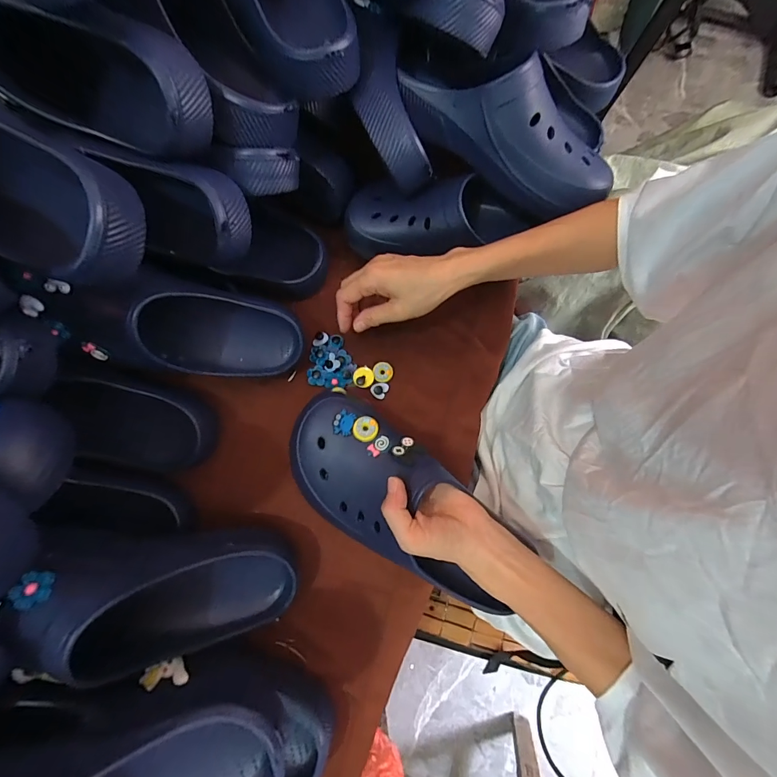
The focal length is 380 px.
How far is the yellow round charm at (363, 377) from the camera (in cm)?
44.3
